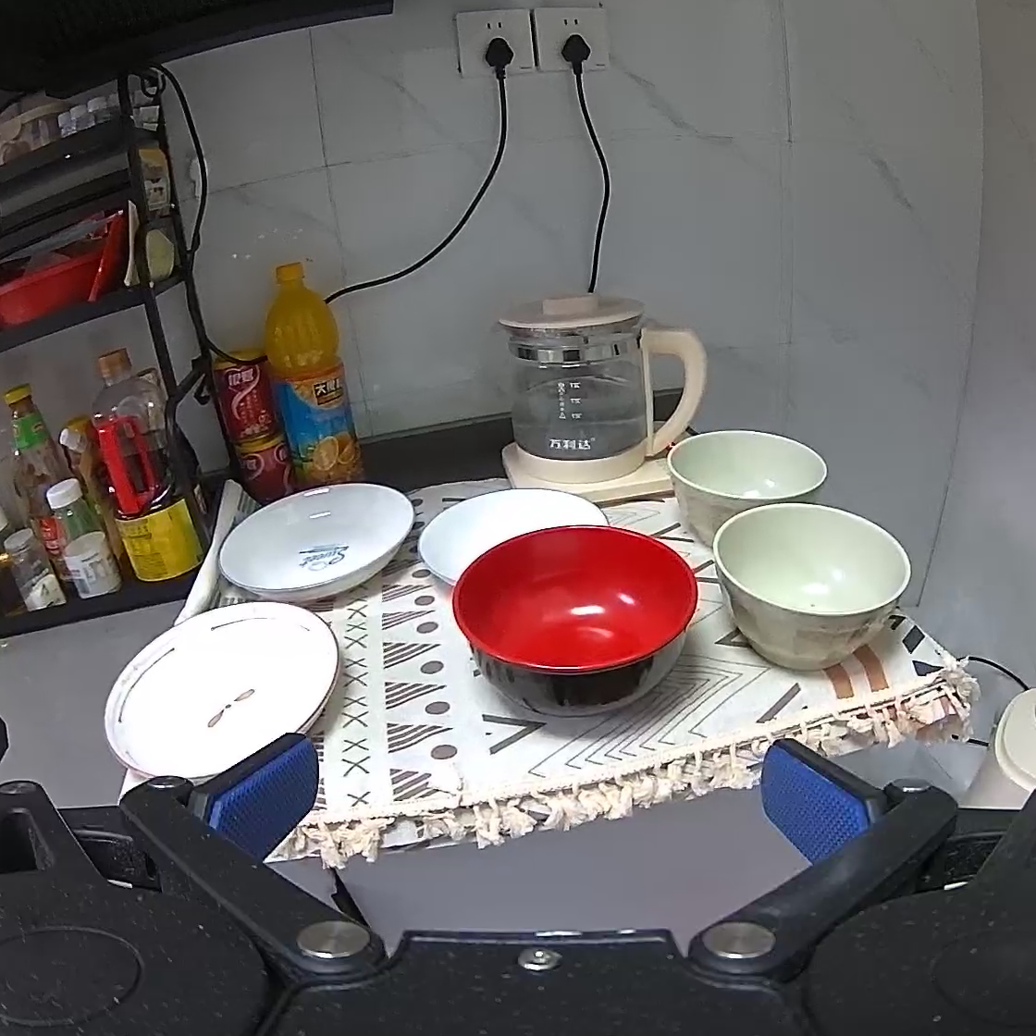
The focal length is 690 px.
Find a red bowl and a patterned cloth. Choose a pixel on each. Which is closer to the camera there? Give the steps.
Red bowl: at (556, 601), depth ≈ 52.6 cm
Patterned cloth: at (427, 756), depth ≈ 44.3 cm
Compare the depths: 44.3 < 52.6
Closer to the camera: patterned cloth
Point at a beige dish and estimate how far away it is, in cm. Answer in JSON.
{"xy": [731, 472], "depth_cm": 67.0}
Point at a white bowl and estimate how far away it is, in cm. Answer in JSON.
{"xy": [320, 543], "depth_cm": 68.6}
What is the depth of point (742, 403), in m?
0.914
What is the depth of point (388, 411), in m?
0.806
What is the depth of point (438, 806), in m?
0.419
